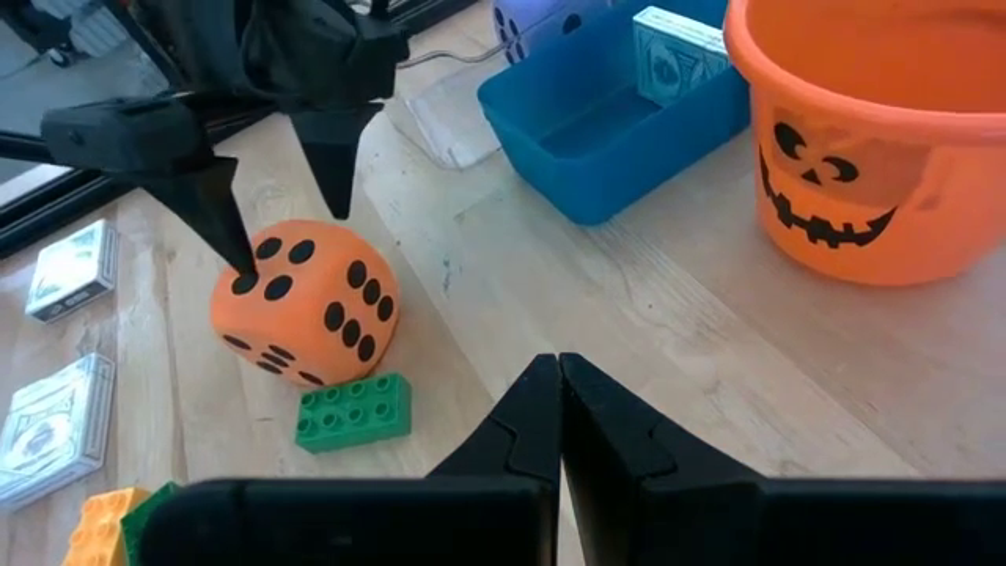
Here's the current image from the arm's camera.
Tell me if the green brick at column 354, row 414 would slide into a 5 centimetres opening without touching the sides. yes
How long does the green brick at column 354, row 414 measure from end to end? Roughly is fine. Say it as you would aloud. seven centimetres
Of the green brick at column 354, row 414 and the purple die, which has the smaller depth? the green brick
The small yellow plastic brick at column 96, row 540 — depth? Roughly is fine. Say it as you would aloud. twenty-eight centimetres
